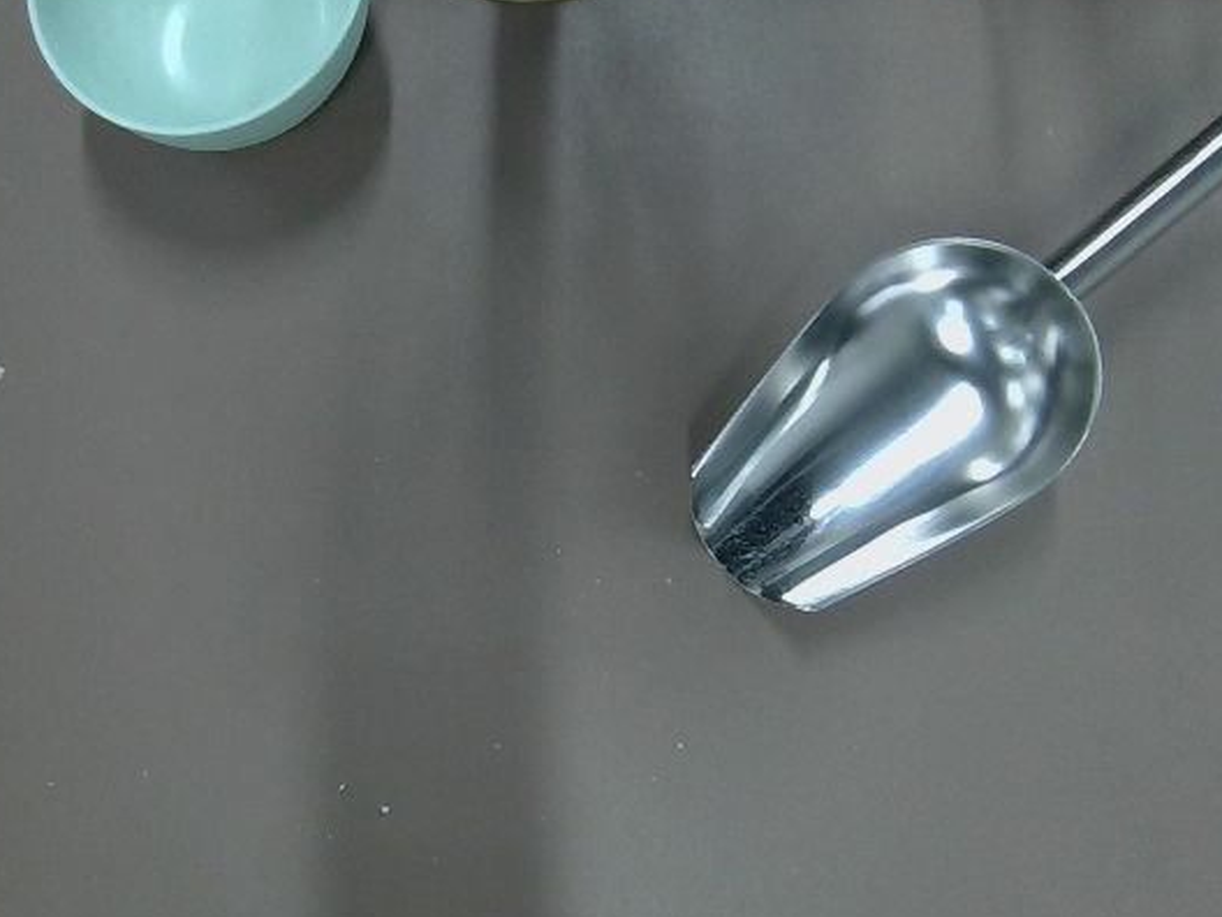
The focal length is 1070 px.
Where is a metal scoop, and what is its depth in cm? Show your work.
Pixel: (931, 401)
Endpoints: (918, 244), (1050, 483)
Size in the image = √((1050 − 918)² + (483 − 244)²) = 273 px
Physical size ≈ 9.4 cm
Distance = focal length × physical size / size in the image = 1070 × 9.4 / 273 = 36.8 cm
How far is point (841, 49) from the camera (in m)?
0.423
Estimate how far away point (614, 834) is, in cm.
41.2
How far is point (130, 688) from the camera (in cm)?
44.1
